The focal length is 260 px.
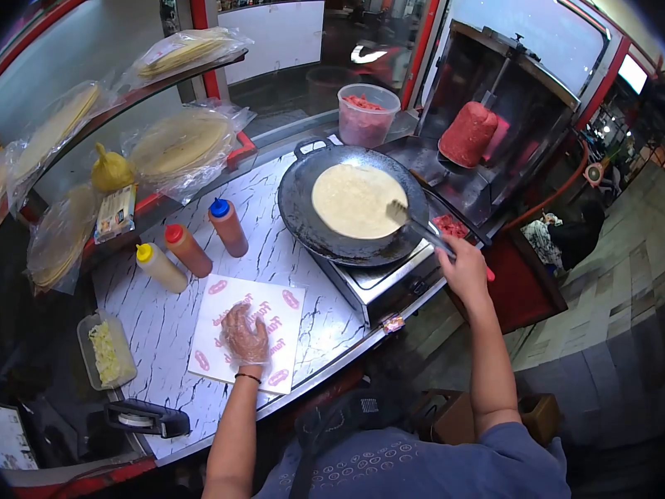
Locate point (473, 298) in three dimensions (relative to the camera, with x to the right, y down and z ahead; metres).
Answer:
(0.238, 0.081, 0.378)

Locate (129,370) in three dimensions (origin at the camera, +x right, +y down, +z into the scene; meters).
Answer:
(-0.528, 0.310, 0.450)

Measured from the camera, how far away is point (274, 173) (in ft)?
2.554

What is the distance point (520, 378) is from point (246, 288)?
6.070 feet

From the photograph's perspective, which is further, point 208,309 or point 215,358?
point 208,309

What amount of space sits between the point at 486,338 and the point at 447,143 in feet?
1.775

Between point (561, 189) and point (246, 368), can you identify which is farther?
point (561, 189)

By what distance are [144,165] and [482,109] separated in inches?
30.94

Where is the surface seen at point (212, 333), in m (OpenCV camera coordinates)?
(-0.285, 0.198, 0.537)

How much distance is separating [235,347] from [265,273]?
20.5cm

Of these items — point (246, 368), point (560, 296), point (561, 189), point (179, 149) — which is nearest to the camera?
point (179, 149)

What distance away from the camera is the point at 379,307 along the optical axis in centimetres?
52.3

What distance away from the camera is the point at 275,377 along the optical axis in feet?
1.658

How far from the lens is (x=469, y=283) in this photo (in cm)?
38.9

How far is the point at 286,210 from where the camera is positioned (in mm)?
520

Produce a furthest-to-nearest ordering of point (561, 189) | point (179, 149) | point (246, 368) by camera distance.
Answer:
point (561, 189), point (246, 368), point (179, 149)

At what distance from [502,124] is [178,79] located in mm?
816

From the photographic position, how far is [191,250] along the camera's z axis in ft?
1.651

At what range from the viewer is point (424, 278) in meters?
0.565

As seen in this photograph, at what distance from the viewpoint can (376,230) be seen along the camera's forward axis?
1.796 feet

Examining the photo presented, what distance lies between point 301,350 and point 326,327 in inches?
3.18

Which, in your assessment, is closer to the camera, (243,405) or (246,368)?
(243,405)

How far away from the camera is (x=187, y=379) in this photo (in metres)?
0.478
